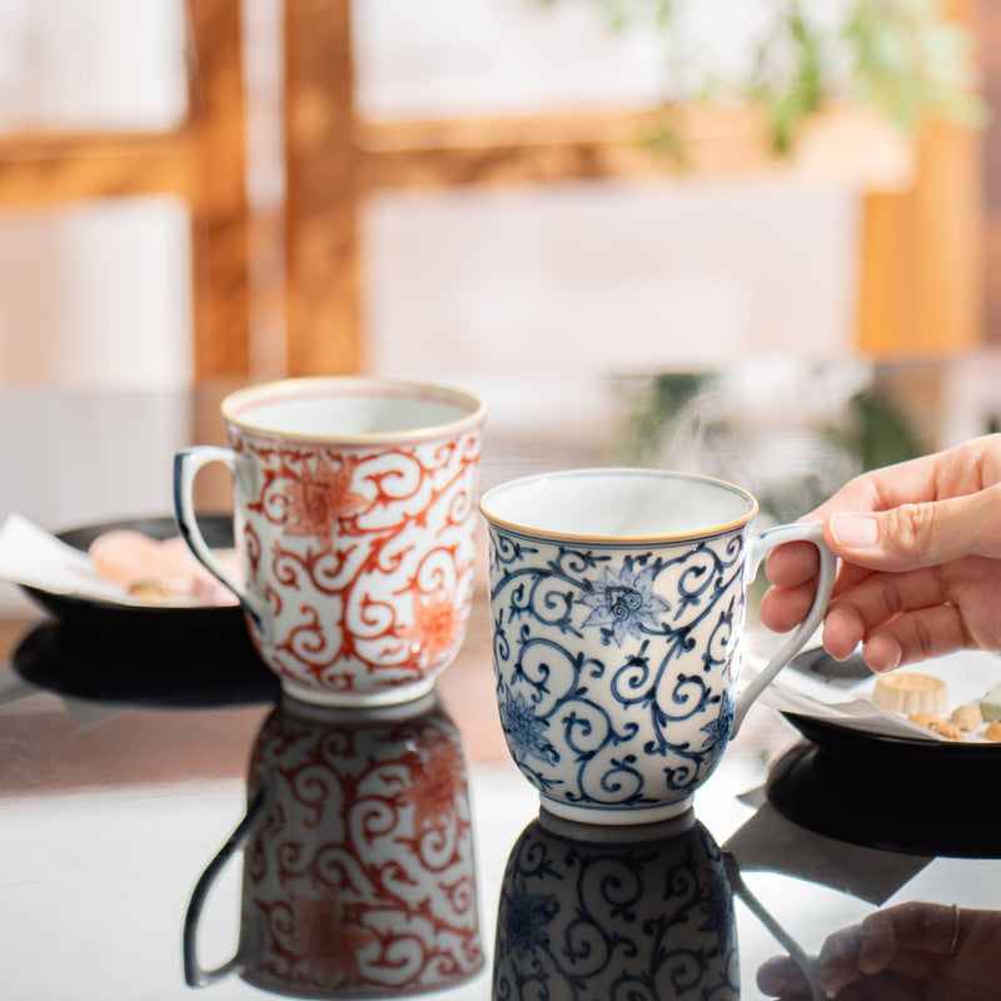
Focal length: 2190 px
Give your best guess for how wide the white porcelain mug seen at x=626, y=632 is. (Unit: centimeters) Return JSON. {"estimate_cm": 9.2}
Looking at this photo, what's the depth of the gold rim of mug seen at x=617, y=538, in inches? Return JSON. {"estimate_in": 25.0}
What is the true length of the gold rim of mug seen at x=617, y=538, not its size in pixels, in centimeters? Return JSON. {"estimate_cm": 8.3}
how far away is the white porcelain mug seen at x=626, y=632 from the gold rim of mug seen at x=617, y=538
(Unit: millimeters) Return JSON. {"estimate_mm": 31}
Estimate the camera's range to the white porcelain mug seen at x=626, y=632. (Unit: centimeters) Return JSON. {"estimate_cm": 64.8}
